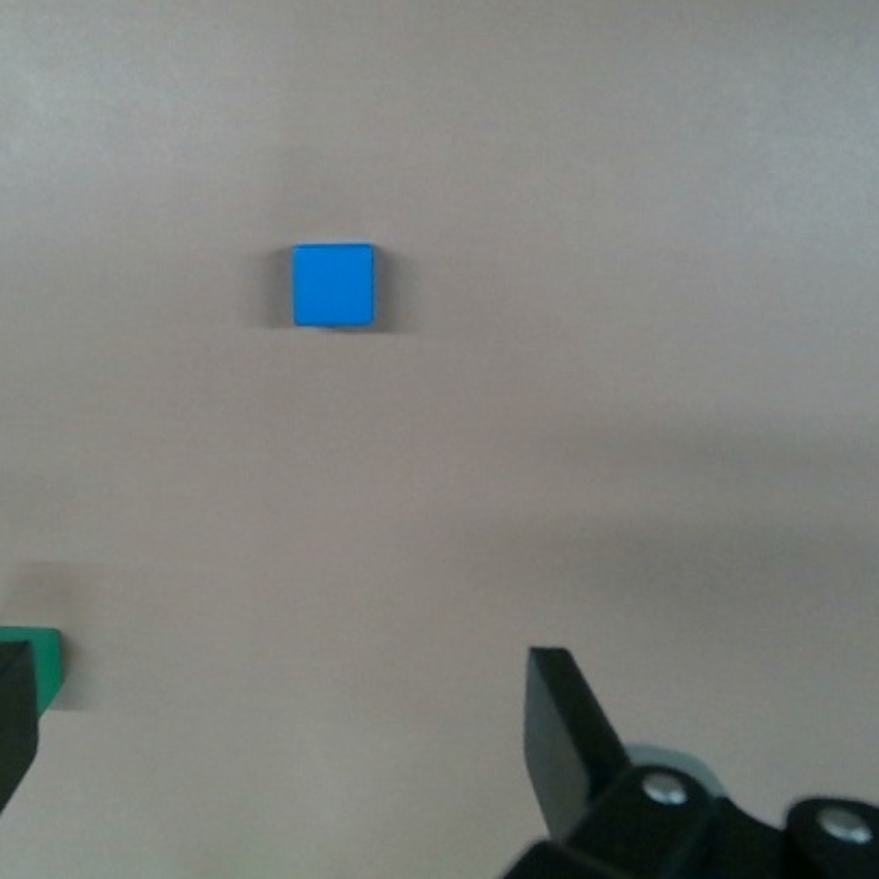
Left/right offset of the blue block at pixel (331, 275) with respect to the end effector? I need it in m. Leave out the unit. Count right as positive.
+0.006
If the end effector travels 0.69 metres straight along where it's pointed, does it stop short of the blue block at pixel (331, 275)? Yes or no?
no
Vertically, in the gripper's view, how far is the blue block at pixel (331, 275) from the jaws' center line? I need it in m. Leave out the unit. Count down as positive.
-0.073
